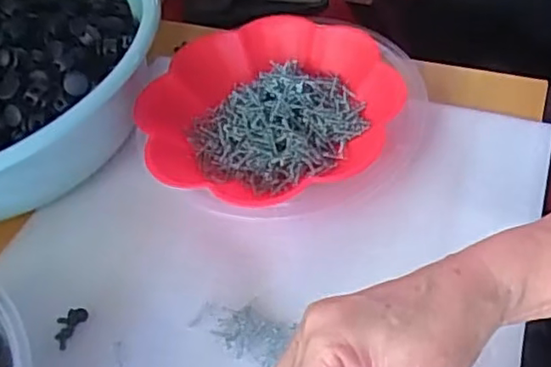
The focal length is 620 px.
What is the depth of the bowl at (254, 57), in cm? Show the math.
Opposite edges: (135, 104), (404, 104)
Actual size: about 22.4 cm
Size in pixels = 404 - 135 = 269 px
Depth = focal length * actual size / size in pixels = 620 * 22.4 / 269 = 51.6 cm
